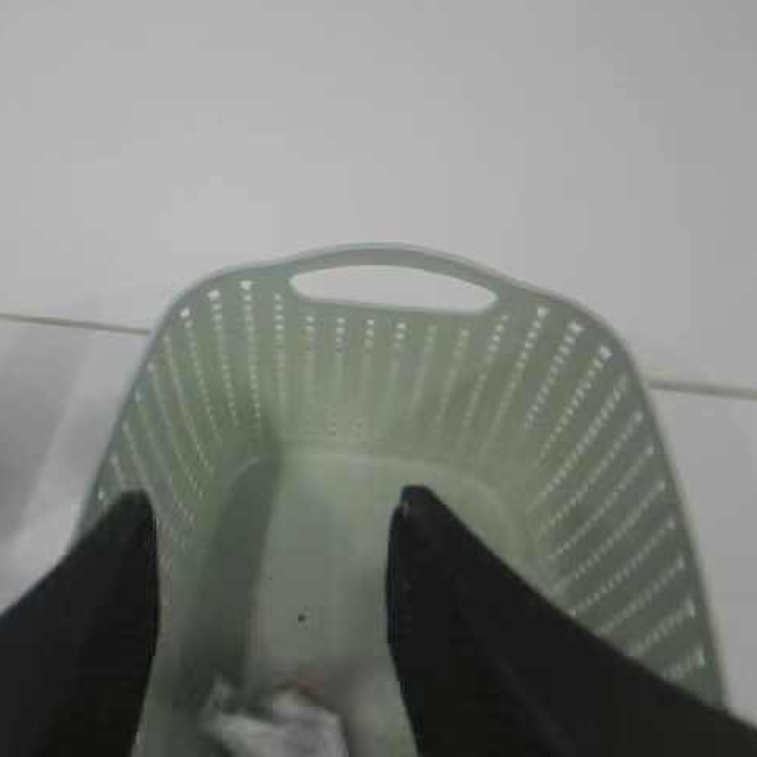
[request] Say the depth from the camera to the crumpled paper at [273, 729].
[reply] 9.8 inches
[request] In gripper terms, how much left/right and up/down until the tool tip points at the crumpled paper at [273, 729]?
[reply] 0.1 inches to the right, then 5.5 inches down
